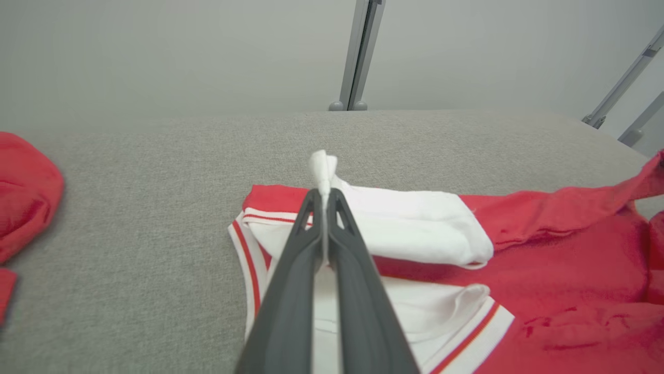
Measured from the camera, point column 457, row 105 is 78.5 cm away.
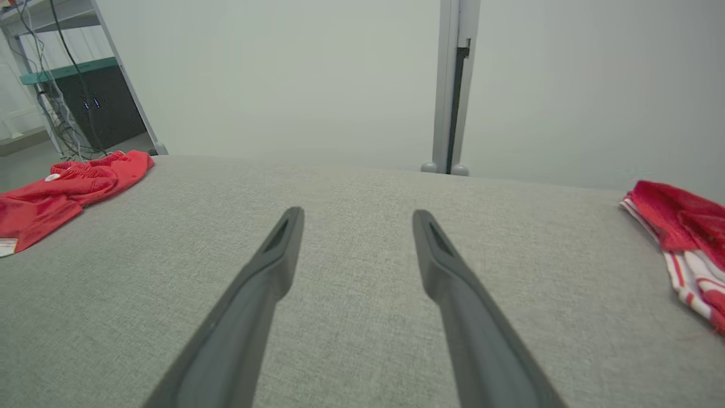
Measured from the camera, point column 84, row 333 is 19.8 cm away.
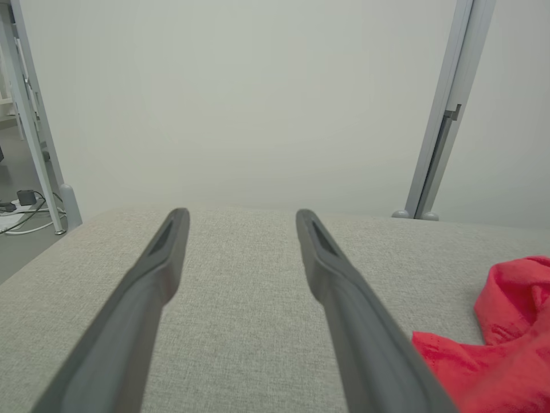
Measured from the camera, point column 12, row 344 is 21.4 cm away.
